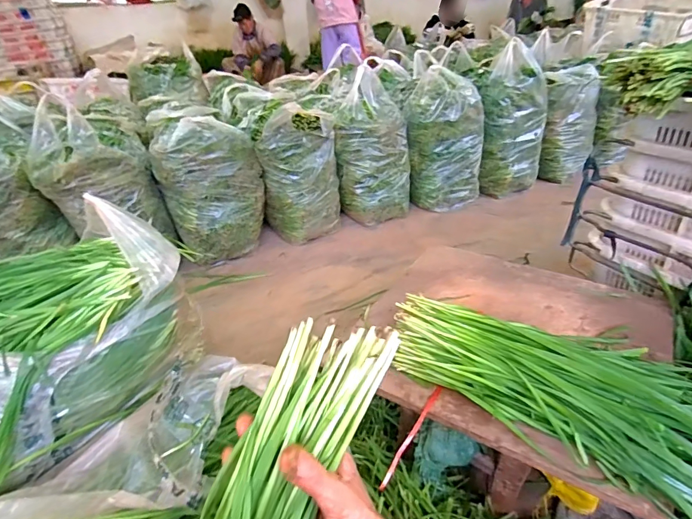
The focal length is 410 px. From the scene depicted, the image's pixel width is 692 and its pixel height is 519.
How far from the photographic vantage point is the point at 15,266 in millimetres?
719

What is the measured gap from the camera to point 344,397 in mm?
307

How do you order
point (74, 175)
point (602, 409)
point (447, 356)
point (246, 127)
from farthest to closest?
point (246, 127) → point (74, 175) → point (447, 356) → point (602, 409)

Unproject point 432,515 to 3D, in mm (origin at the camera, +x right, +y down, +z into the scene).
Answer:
(130, 385, 623)

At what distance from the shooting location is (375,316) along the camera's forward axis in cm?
69.9

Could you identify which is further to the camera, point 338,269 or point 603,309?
point 338,269

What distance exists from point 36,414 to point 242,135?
1.084 meters

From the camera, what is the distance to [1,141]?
139.0 centimetres

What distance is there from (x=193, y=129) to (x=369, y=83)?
67.8cm

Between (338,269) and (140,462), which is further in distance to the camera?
(338,269)

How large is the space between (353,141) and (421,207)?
44.5 cm

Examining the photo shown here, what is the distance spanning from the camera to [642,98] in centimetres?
63.3

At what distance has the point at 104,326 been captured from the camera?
588mm

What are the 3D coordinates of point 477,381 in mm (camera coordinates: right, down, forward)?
(167, 155, 524)

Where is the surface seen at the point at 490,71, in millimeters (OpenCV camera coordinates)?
(633, -822, 1813)

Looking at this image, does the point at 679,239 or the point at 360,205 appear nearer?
the point at 679,239

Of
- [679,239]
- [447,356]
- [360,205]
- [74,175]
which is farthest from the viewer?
[360,205]

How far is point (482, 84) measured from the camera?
1.773 m

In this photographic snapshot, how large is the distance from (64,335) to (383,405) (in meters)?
0.602

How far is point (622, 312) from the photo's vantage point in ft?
2.244

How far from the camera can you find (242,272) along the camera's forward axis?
151.4 cm

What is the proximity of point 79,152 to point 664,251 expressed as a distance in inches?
59.77

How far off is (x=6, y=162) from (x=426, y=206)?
1484 mm
